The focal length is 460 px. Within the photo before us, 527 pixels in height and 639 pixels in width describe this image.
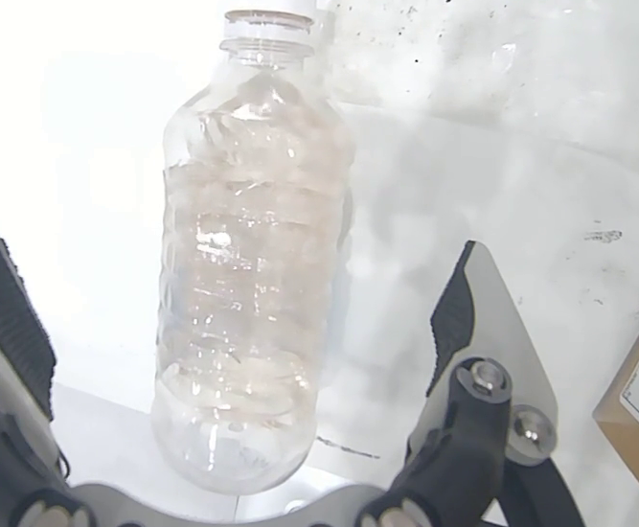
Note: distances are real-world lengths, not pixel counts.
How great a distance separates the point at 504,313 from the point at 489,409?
2.9 cm

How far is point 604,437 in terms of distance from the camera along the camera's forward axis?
229mm

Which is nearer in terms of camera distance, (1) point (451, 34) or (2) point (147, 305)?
(1) point (451, 34)

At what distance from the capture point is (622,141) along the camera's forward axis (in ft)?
0.605

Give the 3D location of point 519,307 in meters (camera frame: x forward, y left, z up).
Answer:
(0.209, -0.082, -0.018)

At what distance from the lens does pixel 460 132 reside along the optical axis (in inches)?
7.28

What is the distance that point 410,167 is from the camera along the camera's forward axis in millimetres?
190

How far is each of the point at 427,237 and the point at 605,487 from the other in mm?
149

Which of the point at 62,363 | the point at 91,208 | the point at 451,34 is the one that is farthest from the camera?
the point at 62,363

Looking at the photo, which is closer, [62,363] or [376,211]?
[376,211]

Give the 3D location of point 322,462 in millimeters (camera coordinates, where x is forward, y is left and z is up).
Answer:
(243, -1, -100)

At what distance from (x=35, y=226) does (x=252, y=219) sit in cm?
14.0

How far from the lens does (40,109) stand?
0.186 meters

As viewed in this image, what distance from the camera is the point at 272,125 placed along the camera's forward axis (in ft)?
0.435

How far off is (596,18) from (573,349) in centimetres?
13.0

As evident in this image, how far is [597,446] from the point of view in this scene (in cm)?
23.1

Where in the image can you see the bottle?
(249, 248)

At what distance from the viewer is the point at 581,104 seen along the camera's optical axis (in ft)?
0.591
